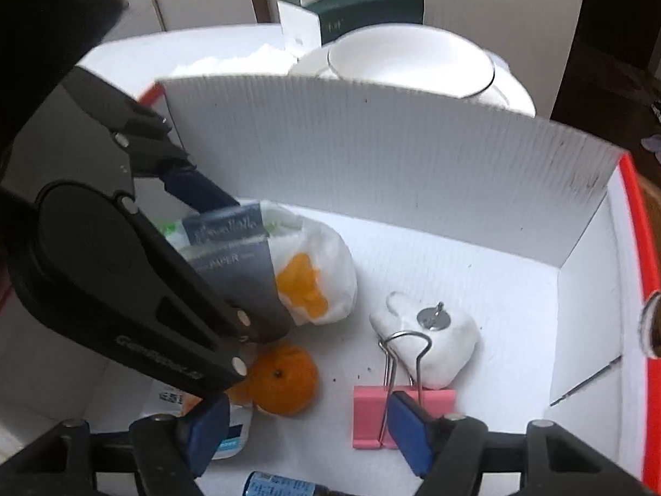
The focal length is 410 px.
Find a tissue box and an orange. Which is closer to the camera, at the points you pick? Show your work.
Tissue box: at (311, 25), depth ≈ 33.4 cm
Orange: at (284, 376), depth ≈ 19.6 cm
Compare the depths: 19.6 < 33.4
Closer: orange
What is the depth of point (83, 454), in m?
0.071
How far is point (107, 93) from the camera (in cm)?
14.8
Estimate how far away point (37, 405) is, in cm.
18.0
